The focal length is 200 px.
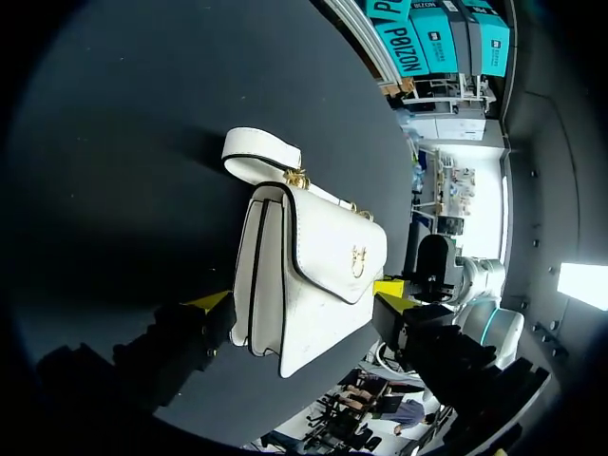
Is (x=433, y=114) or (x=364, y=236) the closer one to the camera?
(x=364, y=236)

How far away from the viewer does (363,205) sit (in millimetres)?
324

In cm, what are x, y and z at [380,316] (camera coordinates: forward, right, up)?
(9.8, 4.3, -5.0)

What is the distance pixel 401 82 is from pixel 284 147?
980 mm

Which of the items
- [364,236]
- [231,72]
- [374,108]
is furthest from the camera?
[374,108]

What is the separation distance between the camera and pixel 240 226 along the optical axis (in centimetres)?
15.1

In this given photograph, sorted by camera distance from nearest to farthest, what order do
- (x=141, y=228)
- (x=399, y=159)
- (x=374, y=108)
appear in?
(x=141, y=228) → (x=374, y=108) → (x=399, y=159)

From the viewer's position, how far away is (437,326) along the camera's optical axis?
0.207ft

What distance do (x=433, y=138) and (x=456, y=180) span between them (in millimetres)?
1126

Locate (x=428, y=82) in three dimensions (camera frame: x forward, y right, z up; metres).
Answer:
(2.178, 2.068, 2.380)

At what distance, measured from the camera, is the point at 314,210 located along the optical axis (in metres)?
0.139

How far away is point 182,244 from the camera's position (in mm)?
116

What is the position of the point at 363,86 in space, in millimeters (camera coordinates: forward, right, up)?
(316, 119, 277)

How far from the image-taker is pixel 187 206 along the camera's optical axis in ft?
0.383

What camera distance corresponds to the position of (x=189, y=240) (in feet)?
0.391

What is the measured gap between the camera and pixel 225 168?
0.134m

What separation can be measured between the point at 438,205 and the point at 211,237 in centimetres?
458.3

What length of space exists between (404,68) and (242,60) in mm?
922

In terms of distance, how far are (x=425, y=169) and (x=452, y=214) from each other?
1.179 m

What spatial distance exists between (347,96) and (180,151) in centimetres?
26.9

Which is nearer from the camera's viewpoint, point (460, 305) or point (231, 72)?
point (231, 72)

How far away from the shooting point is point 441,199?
3661 millimetres

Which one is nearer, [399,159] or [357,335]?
[357,335]
